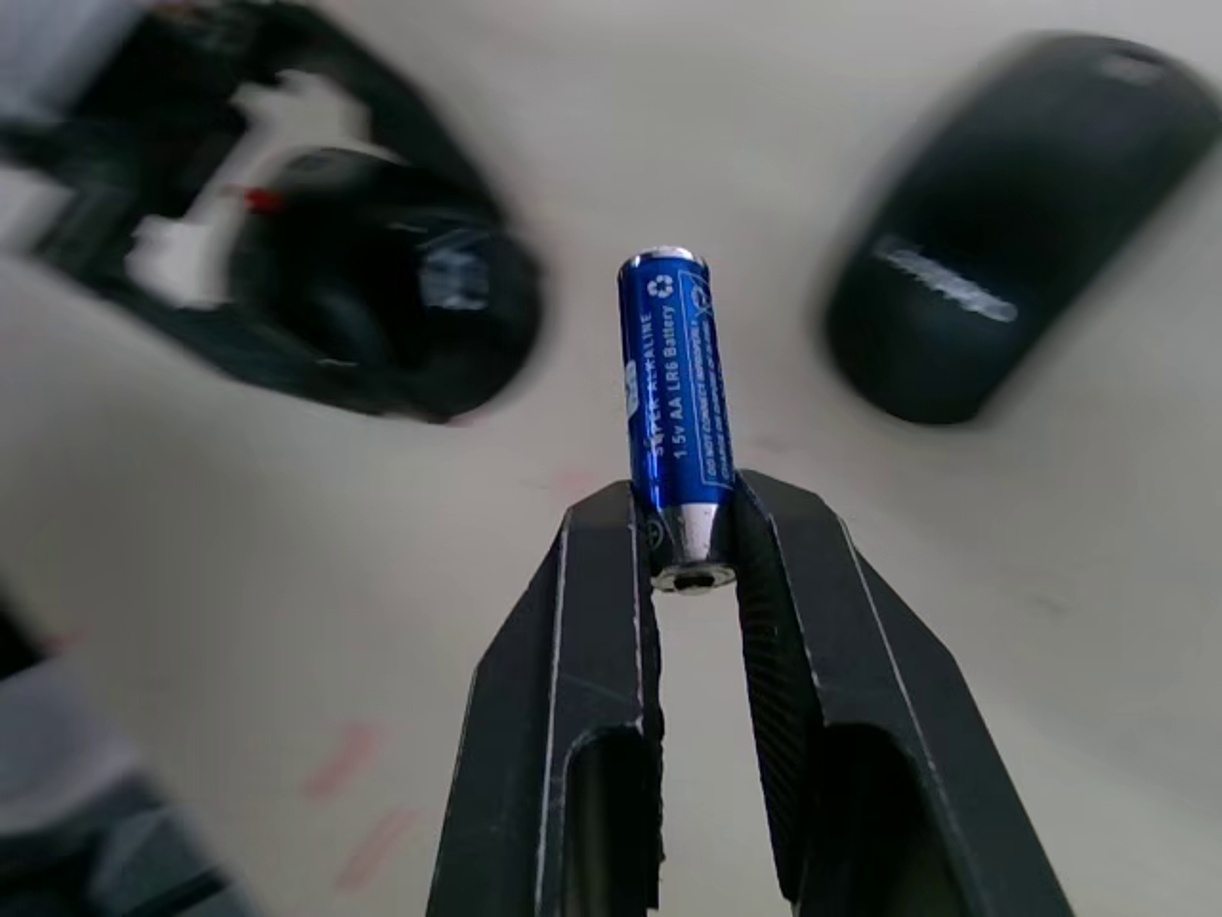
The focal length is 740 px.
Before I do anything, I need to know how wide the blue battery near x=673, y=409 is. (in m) approx. 0.013 metres
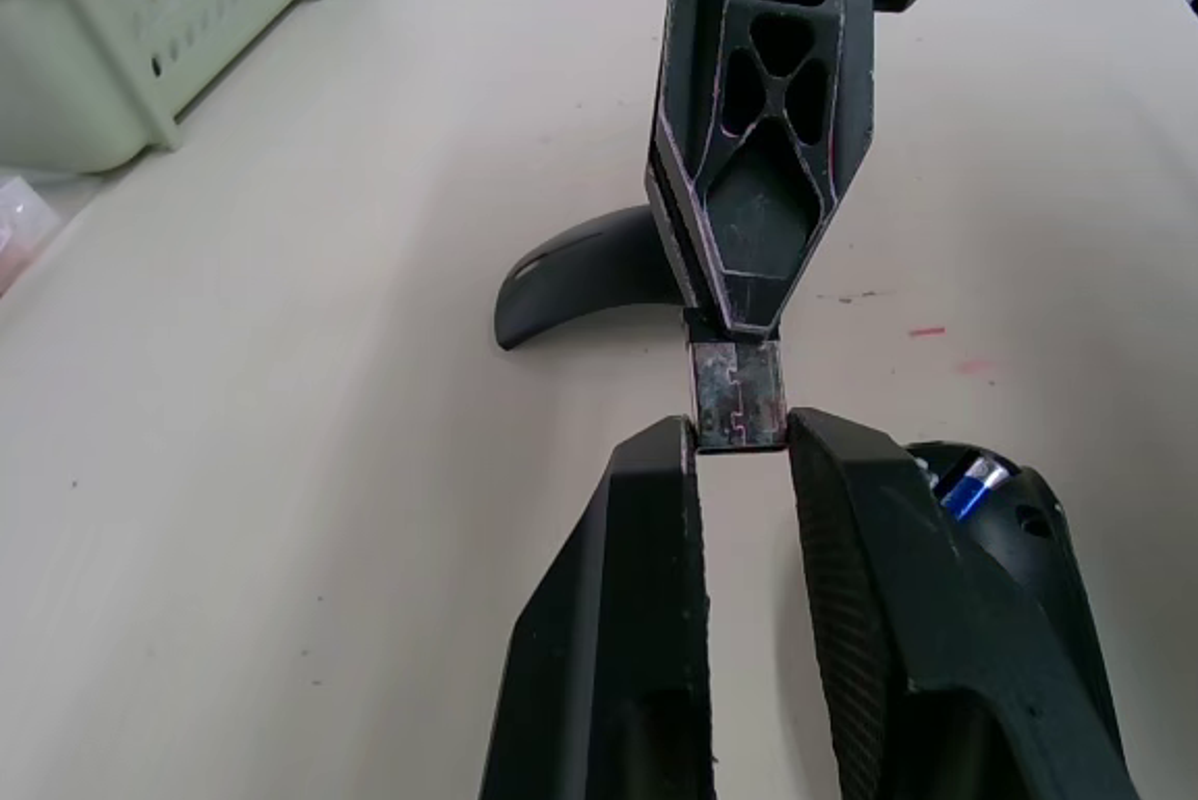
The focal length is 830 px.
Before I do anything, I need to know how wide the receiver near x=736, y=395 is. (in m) approx. 0.011 metres
